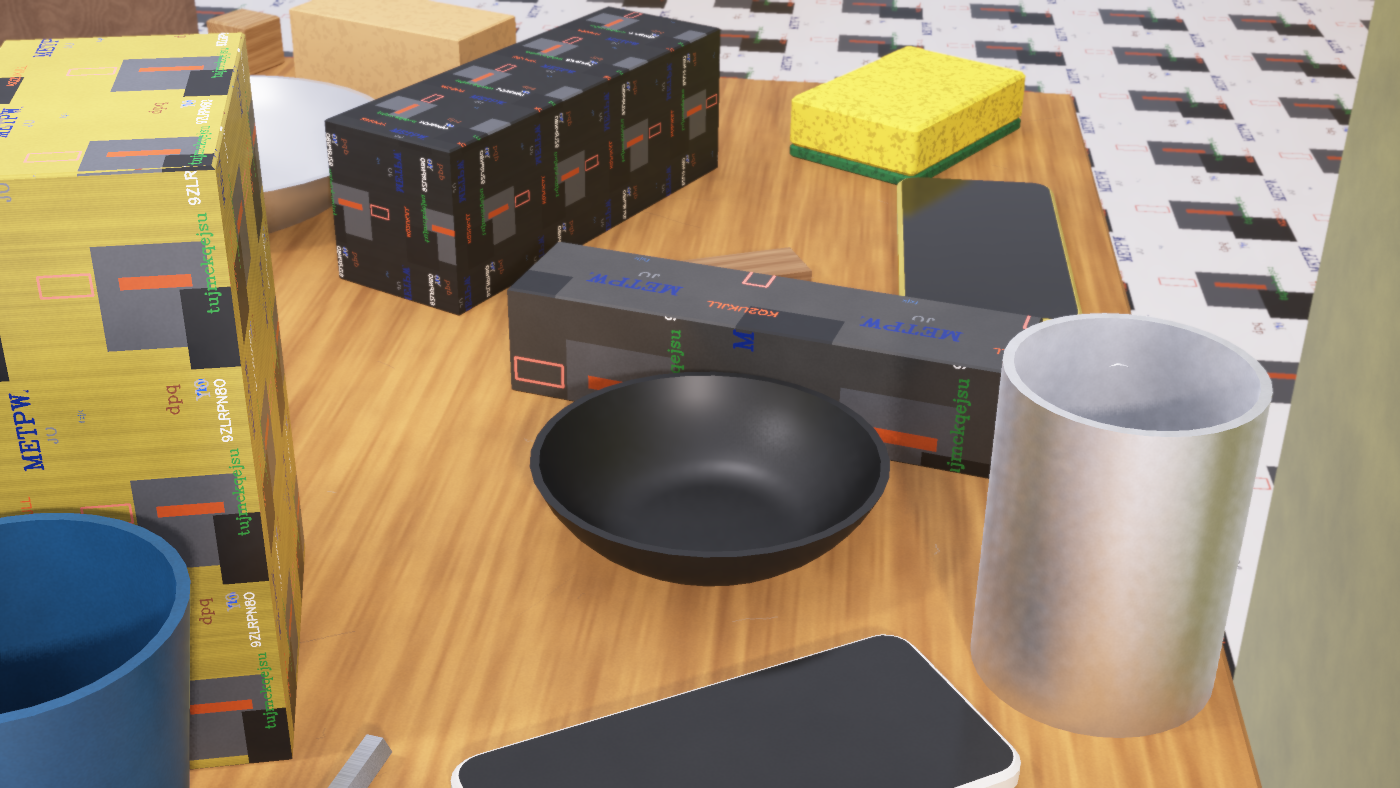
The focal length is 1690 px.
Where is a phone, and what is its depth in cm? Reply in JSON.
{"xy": [984, 246], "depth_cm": 75.0}
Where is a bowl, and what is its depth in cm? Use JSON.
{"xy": [709, 475], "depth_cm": 58.4}
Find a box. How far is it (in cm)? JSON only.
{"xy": [769, 333], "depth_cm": 59.5}
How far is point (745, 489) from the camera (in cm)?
57.6
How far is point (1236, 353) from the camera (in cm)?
46.7
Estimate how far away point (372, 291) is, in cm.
71.9
